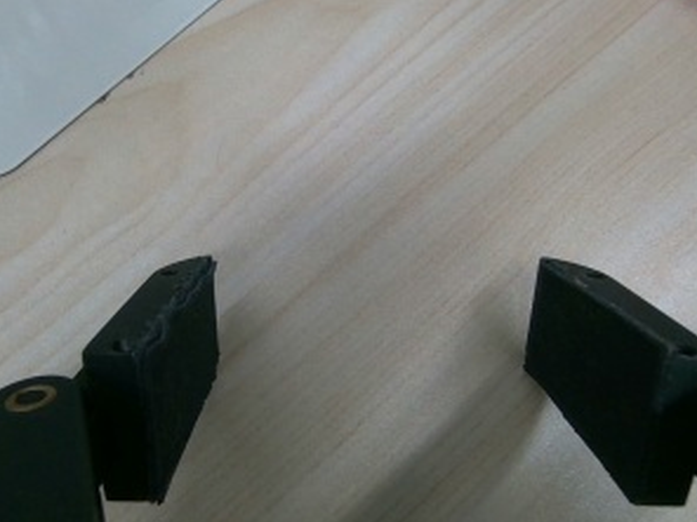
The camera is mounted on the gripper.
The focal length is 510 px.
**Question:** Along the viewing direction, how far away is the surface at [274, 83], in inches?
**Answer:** Its depth is about 5.0in.

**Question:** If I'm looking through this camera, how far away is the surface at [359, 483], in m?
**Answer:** That's 0.100m.

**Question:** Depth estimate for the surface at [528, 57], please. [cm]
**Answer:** It's about 13.4cm away.

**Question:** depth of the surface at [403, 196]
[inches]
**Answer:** Maybe 4.7in.

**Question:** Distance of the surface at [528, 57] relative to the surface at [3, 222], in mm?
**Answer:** roughly 135mm

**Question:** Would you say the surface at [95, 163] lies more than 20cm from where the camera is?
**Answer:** nope

